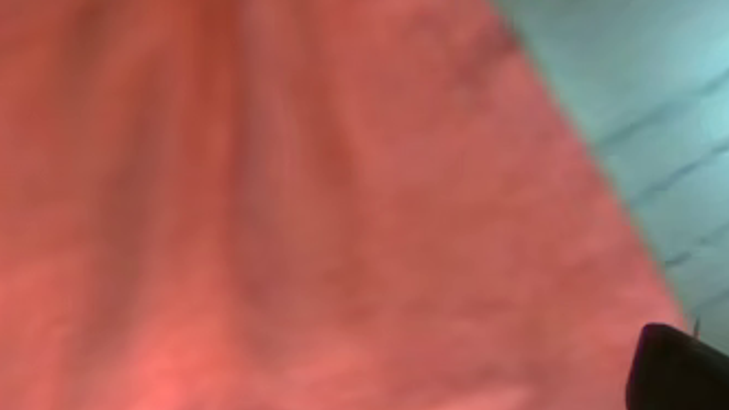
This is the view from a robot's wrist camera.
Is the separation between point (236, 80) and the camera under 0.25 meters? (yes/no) yes
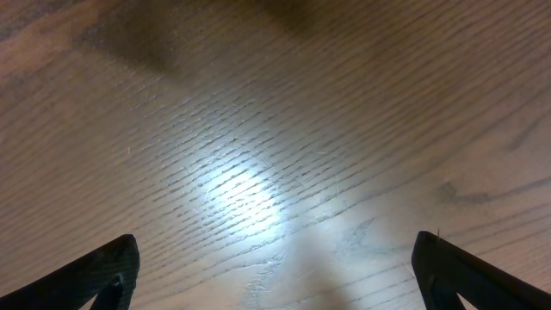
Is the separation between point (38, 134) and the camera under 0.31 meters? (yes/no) yes
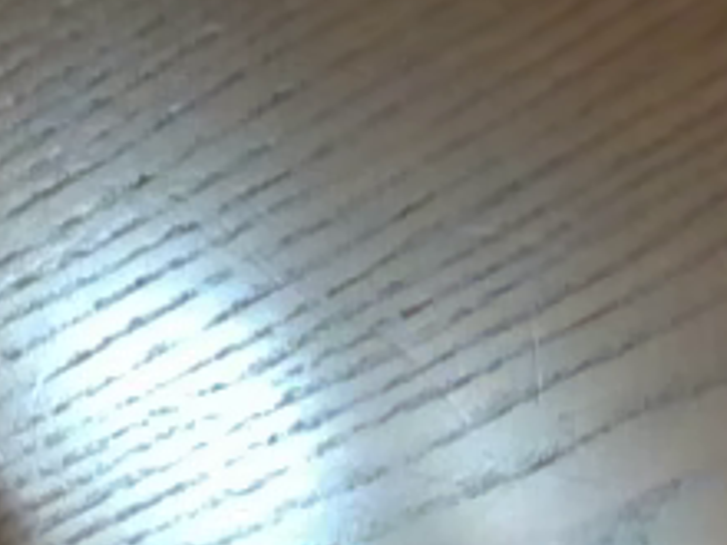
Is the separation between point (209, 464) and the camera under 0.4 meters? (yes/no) yes
